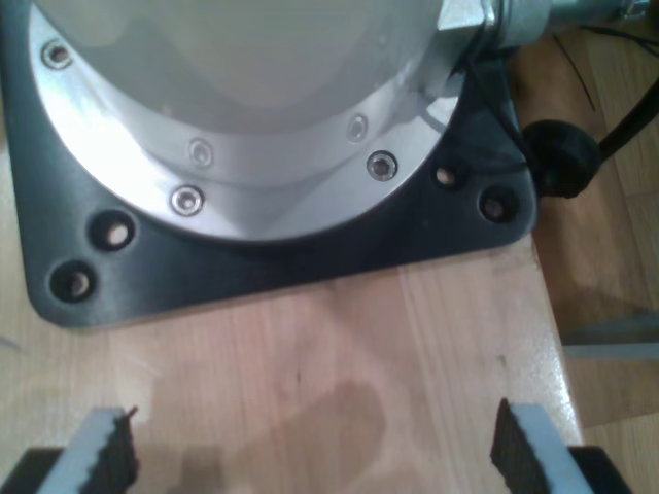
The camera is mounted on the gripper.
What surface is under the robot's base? A light wooden tabletop
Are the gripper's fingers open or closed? The gripper's fingers are spread wide open.
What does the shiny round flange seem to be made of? Silvery metal
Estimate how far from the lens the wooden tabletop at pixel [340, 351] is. 182 mm
